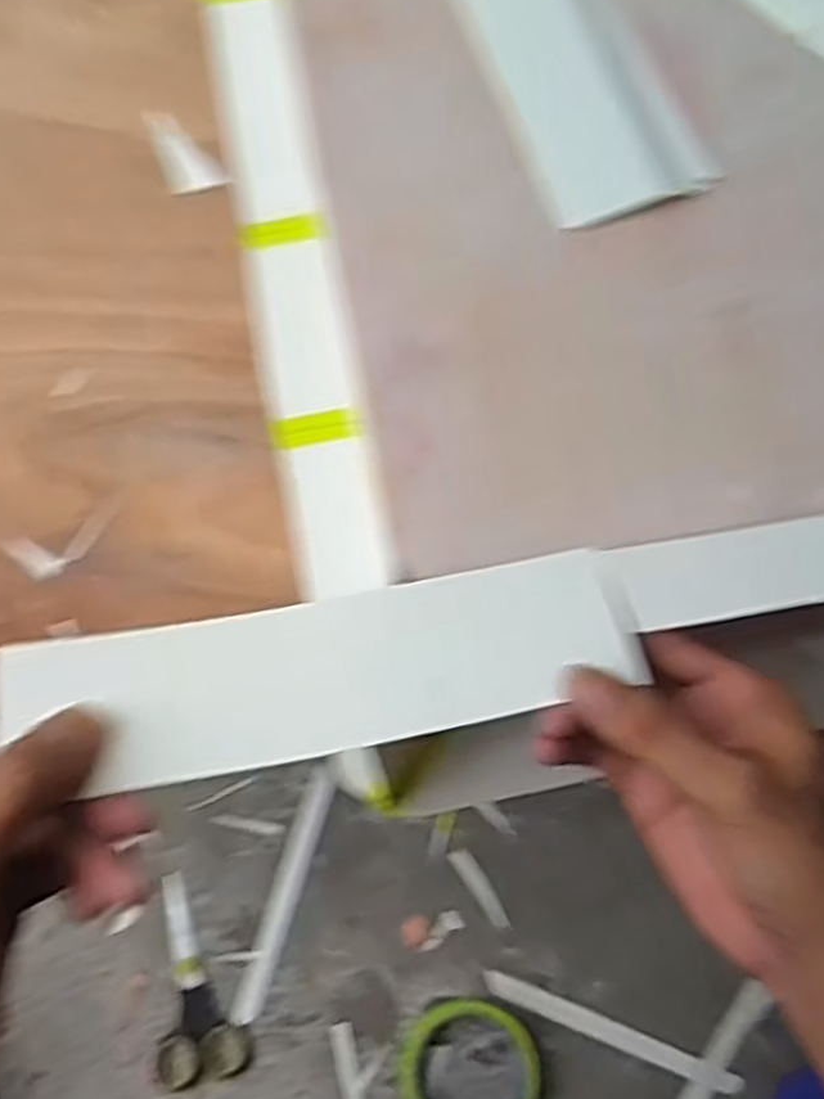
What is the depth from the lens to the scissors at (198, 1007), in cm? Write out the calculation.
Edge pixels: (179, 872), (172, 1094)
Actual span across the view ≈ 15.5 cm
Span in pixels = √((179 − 172)² + (1094 − 872)²) = 222 px
Focal length ≈ 960 px
Depth = focal length × actual span ÷ span in pixels = 960 × 15.5 ÷ 222 = 67.0 cm
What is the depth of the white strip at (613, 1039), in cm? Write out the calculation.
Edge pixels: (483, 977), (741, 1089)
Actual span across the view ≈ 19.6 cm
Span in pixels = √((741 − 483)² + (1089 − 977)²) = 281 px
Depth = focal length × actual span ÷ span in pixels = 960 × 19.6 ÷ 281 = 67.0 cm
